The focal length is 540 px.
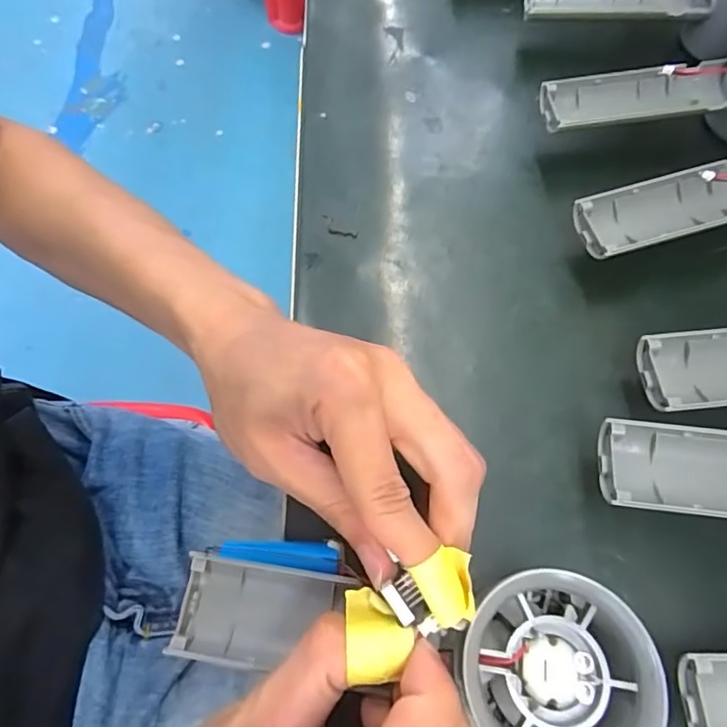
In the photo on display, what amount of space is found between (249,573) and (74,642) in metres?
0.181

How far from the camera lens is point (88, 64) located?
1313 mm

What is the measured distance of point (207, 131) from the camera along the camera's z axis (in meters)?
1.215

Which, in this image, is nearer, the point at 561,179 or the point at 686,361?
the point at 686,361

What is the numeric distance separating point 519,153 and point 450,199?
6.2 cm

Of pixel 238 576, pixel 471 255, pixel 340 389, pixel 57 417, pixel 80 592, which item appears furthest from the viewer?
pixel 57 417

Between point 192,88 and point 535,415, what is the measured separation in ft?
4.375

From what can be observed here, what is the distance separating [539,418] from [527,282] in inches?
2.90

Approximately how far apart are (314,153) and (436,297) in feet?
0.399

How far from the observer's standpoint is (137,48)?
131.6 centimetres

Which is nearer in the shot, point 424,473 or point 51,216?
point 424,473

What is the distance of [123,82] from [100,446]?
1.245 meters

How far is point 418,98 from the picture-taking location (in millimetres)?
333

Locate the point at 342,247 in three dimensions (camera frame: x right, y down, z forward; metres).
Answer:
(-0.011, -0.065, 0.292)

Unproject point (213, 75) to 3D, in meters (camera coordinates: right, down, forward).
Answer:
(-0.370, -0.718, 1.296)

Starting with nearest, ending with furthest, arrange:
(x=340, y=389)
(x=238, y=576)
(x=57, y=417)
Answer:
(x=340, y=389)
(x=238, y=576)
(x=57, y=417)

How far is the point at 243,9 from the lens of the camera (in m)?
1.343

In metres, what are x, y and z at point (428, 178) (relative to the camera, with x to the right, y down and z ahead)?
(0.038, -0.109, 0.306)

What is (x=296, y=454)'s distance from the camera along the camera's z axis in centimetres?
19.6

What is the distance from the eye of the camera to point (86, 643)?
0.320m

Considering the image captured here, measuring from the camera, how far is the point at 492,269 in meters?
0.284

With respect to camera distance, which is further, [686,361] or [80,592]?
[80,592]

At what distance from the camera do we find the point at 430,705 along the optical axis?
15.1 cm
